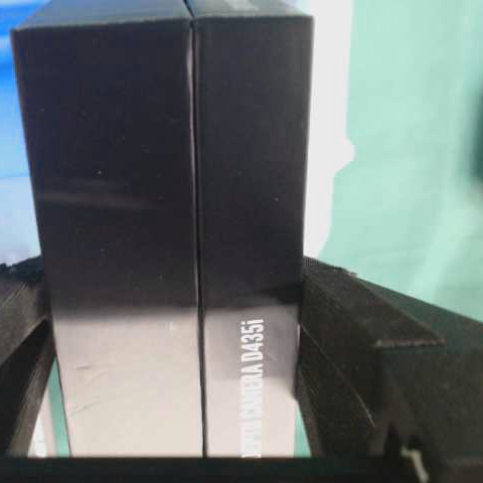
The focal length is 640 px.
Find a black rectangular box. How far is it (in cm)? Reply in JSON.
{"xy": [105, 75], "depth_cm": 10.6}
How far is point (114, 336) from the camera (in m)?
0.131
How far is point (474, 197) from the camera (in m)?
0.536
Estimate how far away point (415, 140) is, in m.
0.501
